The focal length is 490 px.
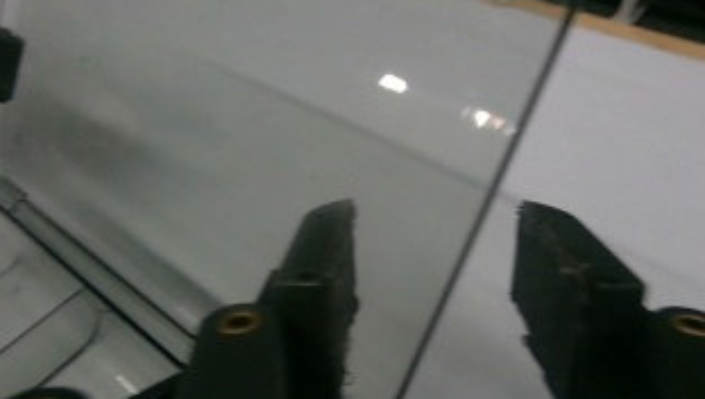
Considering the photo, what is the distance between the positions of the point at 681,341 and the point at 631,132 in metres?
0.219

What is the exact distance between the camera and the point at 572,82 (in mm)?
283

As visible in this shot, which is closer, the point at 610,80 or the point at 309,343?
the point at 309,343

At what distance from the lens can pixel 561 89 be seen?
27.9 cm

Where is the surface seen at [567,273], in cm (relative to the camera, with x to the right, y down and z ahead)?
(3.5, 1.2, 7.7)

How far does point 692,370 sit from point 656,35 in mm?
349

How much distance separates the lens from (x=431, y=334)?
181mm

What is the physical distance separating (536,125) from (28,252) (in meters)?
0.250

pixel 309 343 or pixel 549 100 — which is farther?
pixel 549 100

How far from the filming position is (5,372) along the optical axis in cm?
18.0

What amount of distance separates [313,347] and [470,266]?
0.449 ft

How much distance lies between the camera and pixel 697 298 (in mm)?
183

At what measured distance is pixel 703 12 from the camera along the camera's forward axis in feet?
4.642

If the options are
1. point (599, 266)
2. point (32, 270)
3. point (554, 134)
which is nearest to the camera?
point (599, 266)

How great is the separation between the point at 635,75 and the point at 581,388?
0.878 feet

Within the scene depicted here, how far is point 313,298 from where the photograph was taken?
0.250 ft

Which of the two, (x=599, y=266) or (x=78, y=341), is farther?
(x=78, y=341)

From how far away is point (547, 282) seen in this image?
0.085m

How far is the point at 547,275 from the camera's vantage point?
0.085m

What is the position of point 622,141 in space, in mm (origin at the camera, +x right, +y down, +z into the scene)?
(140, -30, 246)

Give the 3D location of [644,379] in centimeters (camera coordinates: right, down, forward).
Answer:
(4.0, 2.5, 6.4)

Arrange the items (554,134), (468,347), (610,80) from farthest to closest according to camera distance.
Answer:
1. (610,80)
2. (554,134)
3. (468,347)

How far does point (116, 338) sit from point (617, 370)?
174mm
